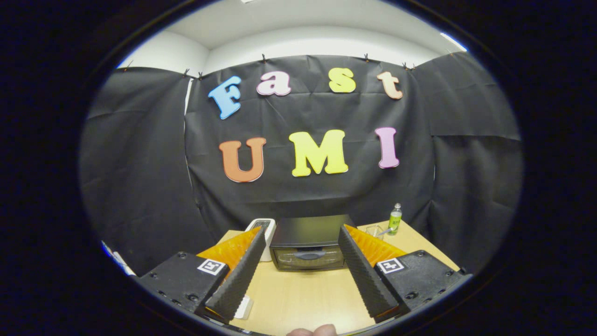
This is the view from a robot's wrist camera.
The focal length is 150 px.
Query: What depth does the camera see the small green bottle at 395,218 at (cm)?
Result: 61
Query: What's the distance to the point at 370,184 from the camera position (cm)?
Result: 91
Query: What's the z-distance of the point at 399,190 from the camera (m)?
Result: 0.91
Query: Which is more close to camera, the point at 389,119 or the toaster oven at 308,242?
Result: toaster oven at 308,242
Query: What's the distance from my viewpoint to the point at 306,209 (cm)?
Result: 92
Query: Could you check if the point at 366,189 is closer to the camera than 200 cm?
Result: yes
